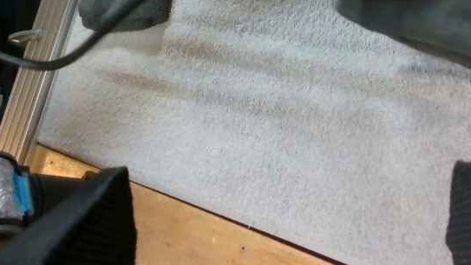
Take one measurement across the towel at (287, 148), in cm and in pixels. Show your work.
Actual size ~ 20.0 cm
Opposite edges: (257, 228), (339, 15)
Apparent size = sqrt((339 - 257)**2 + (228 - 15)**2) = 228 px
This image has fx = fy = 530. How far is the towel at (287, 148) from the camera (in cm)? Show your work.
Distance = focal length * actual size / apparent size = 530 * 20.0 / 228 = 46.5 cm
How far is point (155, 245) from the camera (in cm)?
55.6
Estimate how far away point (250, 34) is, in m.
0.527
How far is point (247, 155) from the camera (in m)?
0.492
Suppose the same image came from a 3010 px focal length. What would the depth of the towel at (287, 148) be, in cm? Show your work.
Distance = focal length * actual size / apparent size = 3010 * 20.0 / 228 = 264.0 cm
